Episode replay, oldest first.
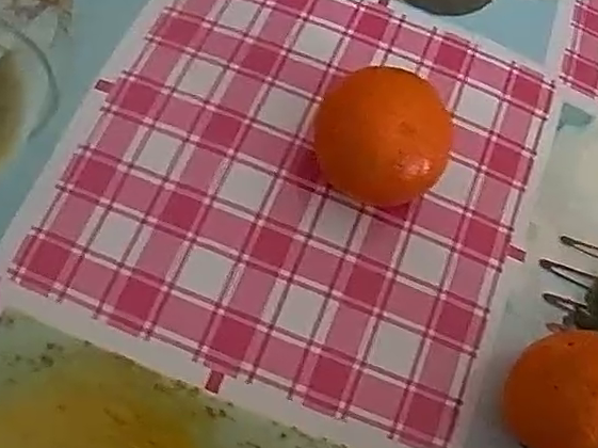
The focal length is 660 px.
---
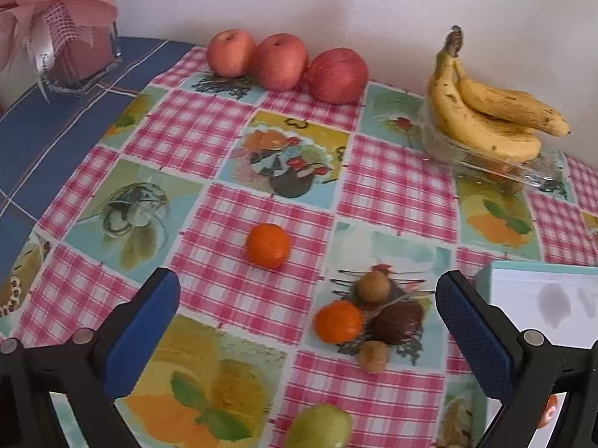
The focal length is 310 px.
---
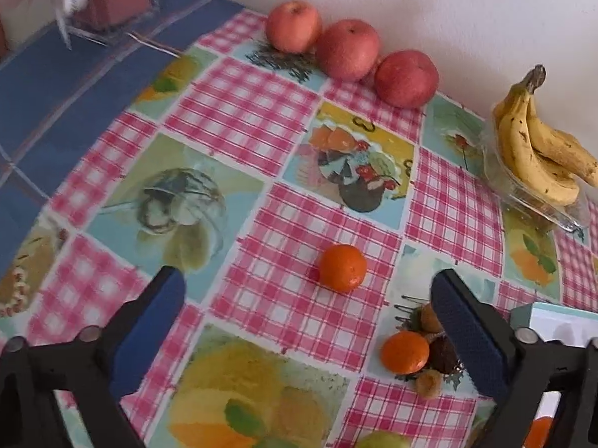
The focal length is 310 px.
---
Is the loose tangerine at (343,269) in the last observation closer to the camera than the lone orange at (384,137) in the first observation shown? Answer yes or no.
No
